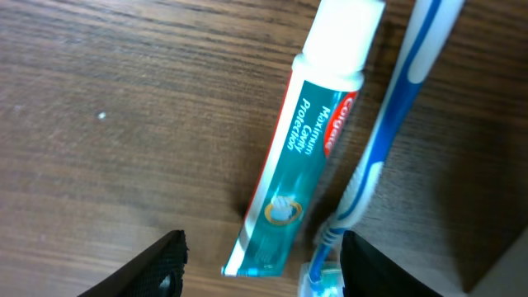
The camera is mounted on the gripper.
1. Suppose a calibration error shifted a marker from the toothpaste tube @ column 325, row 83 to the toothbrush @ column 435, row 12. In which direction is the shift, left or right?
right
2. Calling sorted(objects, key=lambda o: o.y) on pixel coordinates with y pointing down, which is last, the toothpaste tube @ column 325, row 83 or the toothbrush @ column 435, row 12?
the toothpaste tube
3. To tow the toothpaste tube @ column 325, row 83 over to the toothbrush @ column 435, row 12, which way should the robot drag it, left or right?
right
